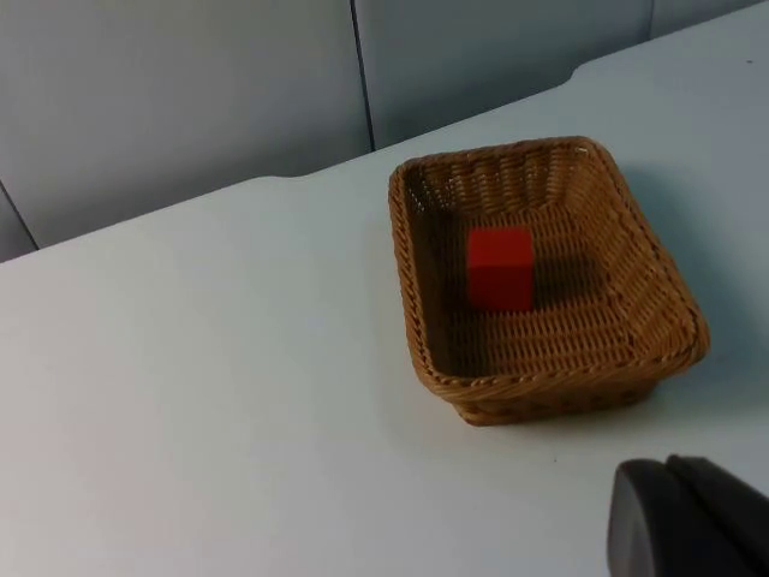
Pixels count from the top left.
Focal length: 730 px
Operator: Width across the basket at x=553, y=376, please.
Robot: Probably around 200 mm.
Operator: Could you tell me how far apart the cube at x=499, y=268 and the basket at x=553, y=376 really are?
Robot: It's about 124 mm.
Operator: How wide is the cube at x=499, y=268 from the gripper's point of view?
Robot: 52 mm, roughly.
